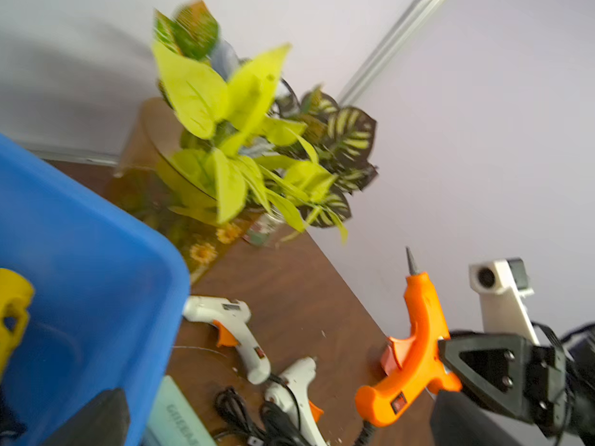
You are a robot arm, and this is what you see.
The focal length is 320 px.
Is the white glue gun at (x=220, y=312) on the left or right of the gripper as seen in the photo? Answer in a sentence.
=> Relative to my fingers, the white glue gun at (x=220, y=312) is on my left.
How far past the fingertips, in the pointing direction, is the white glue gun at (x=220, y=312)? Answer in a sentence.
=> The forward offset of the white glue gun at (x=220, y=312) from the gripper's fingertips along the gripper's axis is 9.3 inches.
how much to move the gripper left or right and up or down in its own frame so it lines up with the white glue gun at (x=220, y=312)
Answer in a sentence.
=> The sideways and vertical offset from the gripper's axis to the white glue gun at (x=220, y=312) is 2.5 inches to the left and 7.5 inches down.
